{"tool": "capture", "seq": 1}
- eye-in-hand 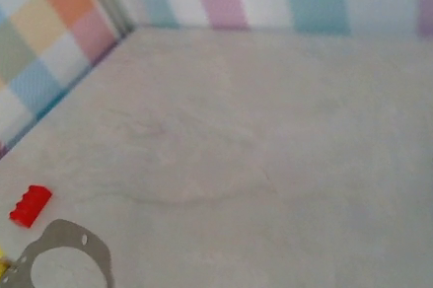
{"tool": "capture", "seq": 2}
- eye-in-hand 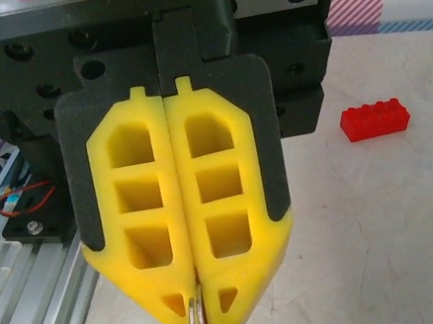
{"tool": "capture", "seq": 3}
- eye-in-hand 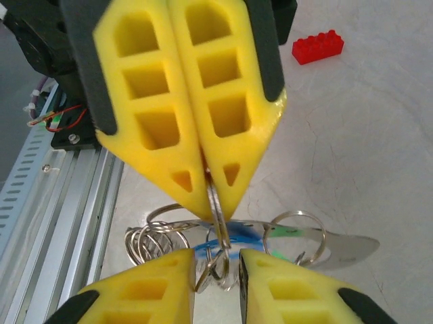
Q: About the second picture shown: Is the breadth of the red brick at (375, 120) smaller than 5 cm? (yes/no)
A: yes
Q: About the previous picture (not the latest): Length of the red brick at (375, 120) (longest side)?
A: I'd say 7.1 cm.
